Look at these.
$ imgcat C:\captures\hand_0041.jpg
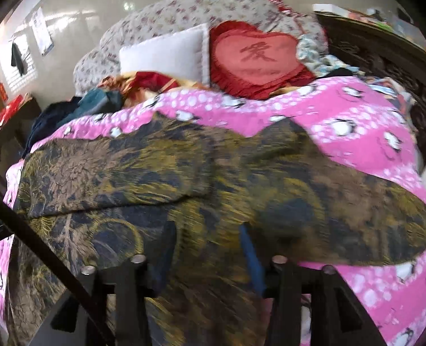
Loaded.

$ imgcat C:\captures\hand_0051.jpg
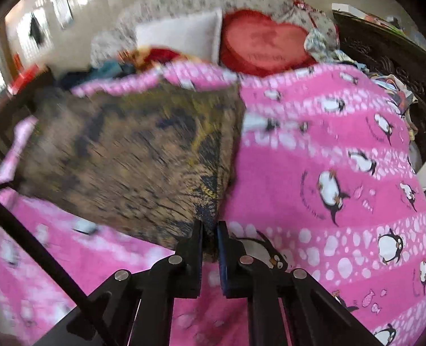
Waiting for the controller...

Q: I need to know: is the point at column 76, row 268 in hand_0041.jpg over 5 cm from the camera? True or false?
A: true
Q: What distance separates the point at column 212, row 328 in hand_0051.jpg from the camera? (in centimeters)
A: 9.0
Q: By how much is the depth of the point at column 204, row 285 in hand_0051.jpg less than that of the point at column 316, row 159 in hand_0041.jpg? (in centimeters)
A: 6.0
